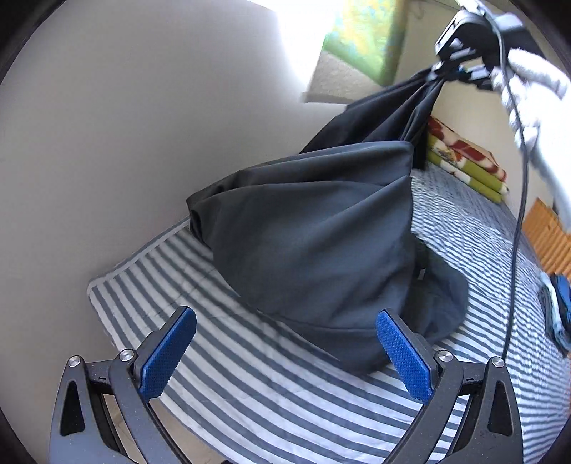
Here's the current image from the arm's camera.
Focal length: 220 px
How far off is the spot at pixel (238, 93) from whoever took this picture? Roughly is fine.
The spot at pixel (238, 93) sits about 35 centimeters away.
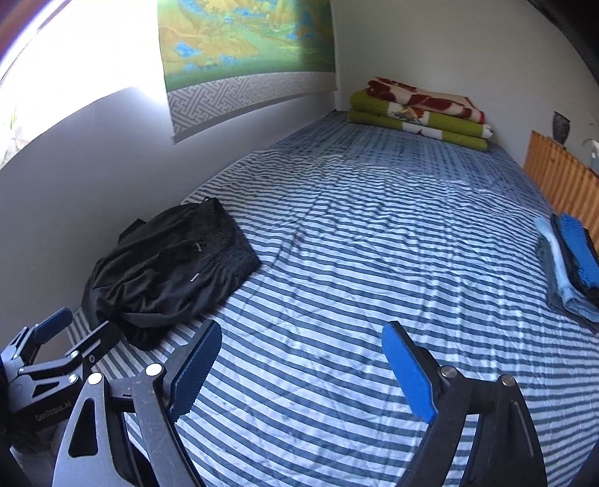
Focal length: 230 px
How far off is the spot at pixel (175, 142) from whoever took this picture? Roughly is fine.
The spot at pixel (175, 142) sits about 54 centimeters away.
